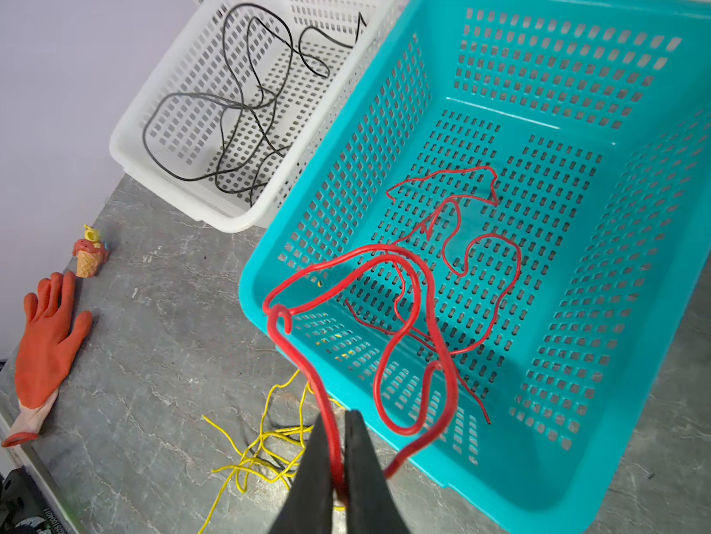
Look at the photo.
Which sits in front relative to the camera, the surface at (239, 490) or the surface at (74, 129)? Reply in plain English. The surface at (239, 490) is nearer the lens.
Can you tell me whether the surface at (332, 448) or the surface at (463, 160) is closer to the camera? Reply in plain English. The surface at (332, 448) is in front.
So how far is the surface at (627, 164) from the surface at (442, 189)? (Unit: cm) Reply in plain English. Around 16.0 cm.
